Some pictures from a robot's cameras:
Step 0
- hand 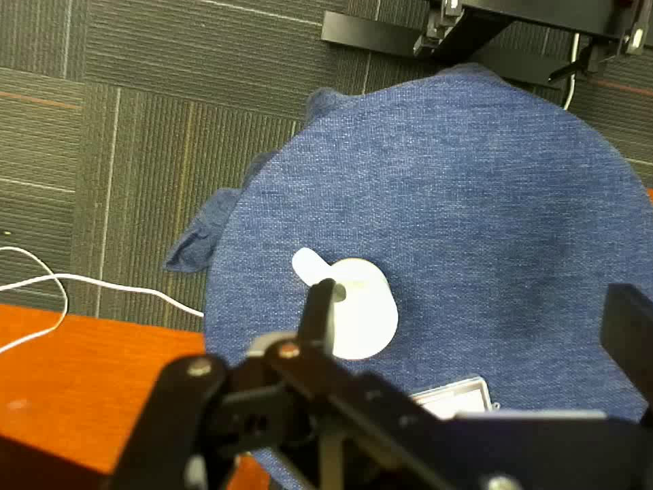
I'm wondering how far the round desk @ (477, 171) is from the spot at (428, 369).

Approx. 25.8 centimeters.

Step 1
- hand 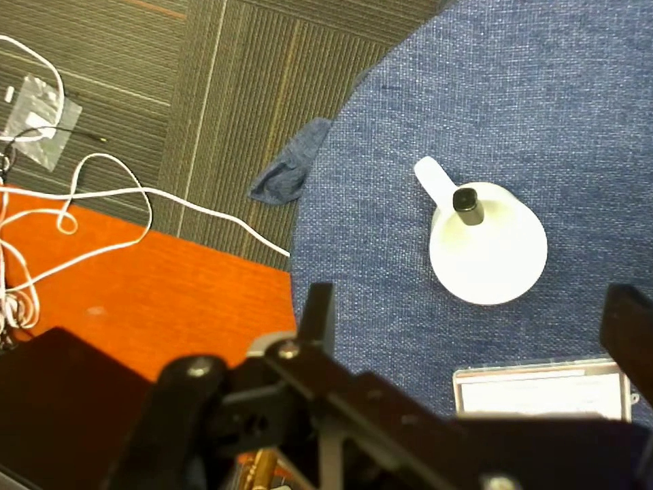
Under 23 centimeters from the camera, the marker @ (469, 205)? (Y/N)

N.

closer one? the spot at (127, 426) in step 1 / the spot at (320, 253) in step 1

The spot at (320, 253) in step 1.

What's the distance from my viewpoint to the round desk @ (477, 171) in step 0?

Approx. 58.9 centimeters.

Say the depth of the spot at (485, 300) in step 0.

Approx. 61.4 centimeters.

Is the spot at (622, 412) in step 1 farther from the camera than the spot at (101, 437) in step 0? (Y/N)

N.

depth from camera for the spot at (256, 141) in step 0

Approx. 127.5 centimeters.

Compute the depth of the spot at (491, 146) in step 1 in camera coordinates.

Approx. 46.3 centimeters.

